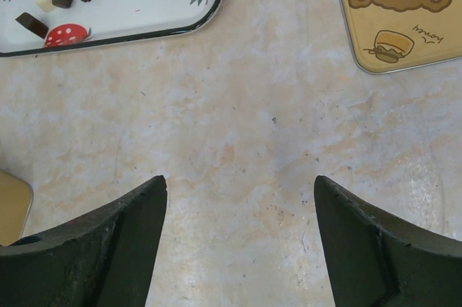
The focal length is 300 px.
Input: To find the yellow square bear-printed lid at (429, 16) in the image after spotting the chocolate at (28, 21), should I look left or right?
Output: right
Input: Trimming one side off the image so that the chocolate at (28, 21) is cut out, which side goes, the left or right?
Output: left
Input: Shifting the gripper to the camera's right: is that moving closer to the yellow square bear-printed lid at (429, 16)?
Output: yes
